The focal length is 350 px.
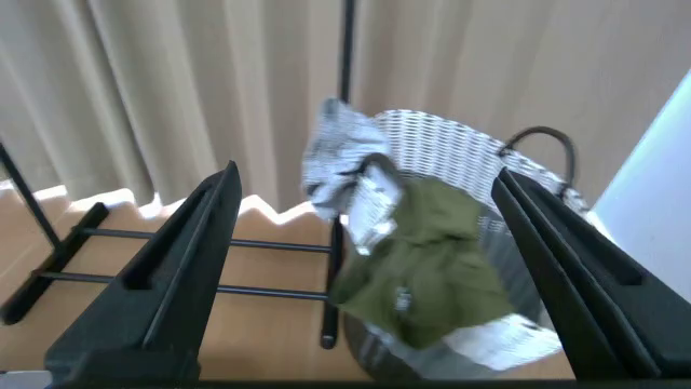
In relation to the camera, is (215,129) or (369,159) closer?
(369,159)

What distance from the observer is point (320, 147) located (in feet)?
1.590

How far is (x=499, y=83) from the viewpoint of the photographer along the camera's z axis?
0.870 metres

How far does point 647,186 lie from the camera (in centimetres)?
86.4

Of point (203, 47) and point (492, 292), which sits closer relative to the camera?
point (492, 292)

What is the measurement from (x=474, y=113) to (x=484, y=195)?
0.994 feet

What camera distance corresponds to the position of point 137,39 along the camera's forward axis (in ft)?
2.464

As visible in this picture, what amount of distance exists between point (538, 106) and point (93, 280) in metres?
1.209

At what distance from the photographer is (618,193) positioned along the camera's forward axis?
94.7 centimetres

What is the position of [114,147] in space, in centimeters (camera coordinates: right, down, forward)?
(-61.4, -12.8, 93.5)

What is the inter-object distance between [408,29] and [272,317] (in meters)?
0.712

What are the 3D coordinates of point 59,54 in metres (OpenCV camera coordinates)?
(-0.624, -0.309, 0.762)

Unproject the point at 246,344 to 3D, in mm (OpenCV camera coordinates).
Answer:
(-210, 322, 756)

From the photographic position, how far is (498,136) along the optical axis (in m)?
0.975

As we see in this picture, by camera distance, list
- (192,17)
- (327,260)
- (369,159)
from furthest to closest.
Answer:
(327,260) → (192,17) → (369,159)

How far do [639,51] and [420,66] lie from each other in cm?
54.0

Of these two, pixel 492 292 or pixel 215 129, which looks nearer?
pixel 492 292

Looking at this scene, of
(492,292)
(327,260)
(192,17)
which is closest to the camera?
(492,292)

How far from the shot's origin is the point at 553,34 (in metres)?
0.802

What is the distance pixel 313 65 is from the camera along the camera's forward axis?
817 millimetres

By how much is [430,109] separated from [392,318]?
24.45 inches

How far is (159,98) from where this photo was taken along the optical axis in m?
0.849

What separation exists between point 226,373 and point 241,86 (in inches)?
25.10
